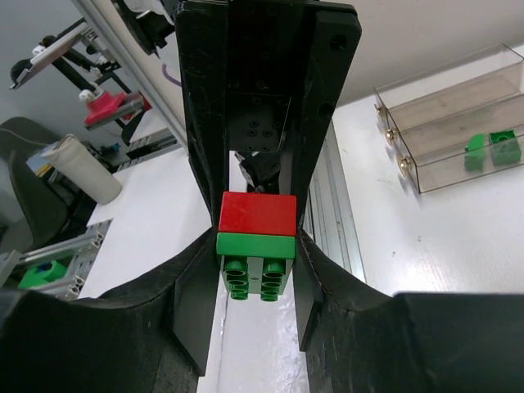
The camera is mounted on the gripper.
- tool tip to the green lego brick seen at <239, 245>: 2.3 centimeters
